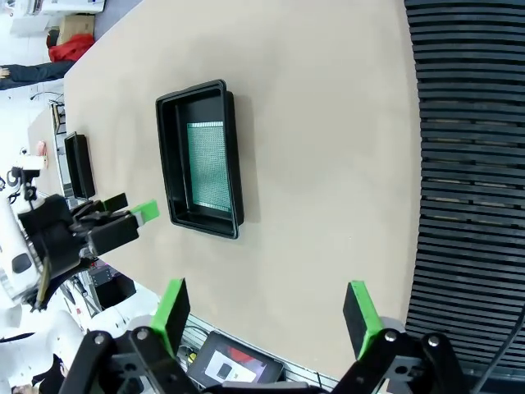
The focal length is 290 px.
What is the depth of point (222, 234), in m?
0.367
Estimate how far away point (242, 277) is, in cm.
41.4
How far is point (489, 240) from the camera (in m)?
0.186
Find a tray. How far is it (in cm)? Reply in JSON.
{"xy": [168, 157], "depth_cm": 40.8}
